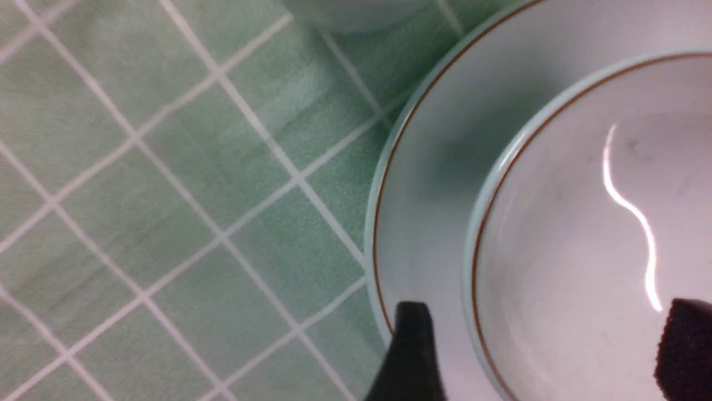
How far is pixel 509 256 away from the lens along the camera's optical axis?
19.5 cm

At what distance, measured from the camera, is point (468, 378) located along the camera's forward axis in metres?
0.200

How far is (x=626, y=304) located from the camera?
0.660 feet

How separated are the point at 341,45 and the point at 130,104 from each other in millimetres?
81

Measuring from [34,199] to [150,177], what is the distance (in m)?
0.044

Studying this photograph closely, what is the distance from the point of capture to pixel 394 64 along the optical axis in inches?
7.46

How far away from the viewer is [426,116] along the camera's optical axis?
179mm

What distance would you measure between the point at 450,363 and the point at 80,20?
0.189 m

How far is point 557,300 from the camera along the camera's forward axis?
19.9cm

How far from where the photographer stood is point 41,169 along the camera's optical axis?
0.191 m

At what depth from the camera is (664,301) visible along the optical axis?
20.2cm

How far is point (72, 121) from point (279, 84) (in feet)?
0.257

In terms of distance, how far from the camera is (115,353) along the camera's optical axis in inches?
7.97

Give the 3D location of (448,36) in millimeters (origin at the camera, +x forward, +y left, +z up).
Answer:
(188, -31, 65)

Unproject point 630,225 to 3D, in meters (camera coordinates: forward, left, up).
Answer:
(0.198, -0.103, -0.006)

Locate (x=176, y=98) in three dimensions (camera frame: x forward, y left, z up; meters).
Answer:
(0.189, 0.070, 0.042)

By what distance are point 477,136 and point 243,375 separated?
0.436 feet

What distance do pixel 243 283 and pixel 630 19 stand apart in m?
0.172
